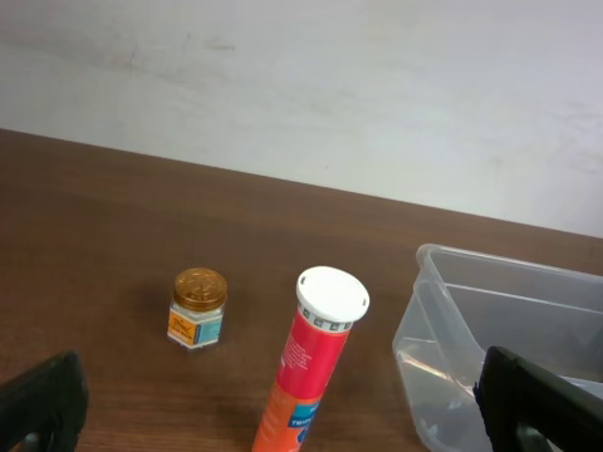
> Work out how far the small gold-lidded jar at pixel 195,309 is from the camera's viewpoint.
It's 29.0 cm away.
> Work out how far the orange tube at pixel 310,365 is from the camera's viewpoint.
It's 18.4 cm away.
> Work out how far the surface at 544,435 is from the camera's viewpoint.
It's 7.5 cm away.
